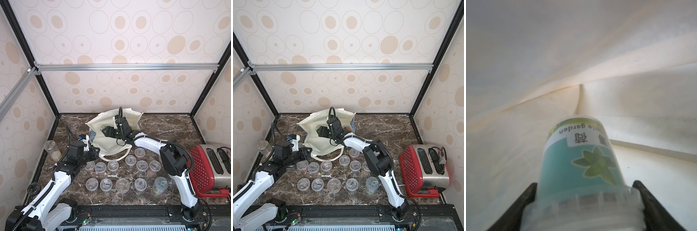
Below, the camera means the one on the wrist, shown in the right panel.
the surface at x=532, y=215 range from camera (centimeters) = 6.2
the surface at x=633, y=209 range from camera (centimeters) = 6.3
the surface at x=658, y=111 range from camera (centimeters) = 18.0
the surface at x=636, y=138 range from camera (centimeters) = 19.3
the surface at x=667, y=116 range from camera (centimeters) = 17.2
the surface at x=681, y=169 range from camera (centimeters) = 15.0
